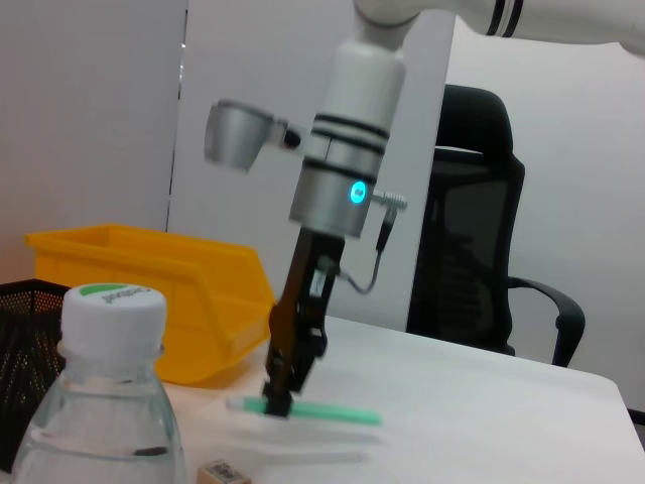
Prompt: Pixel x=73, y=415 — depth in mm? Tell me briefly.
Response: About 195 millimetres.

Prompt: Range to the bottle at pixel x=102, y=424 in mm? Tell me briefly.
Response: The bottle at pixel x=102, y=424 sits about 195 millimetres away.

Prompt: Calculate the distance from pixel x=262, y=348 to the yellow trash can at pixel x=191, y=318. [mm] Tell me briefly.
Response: It comes to 177 millimetres.

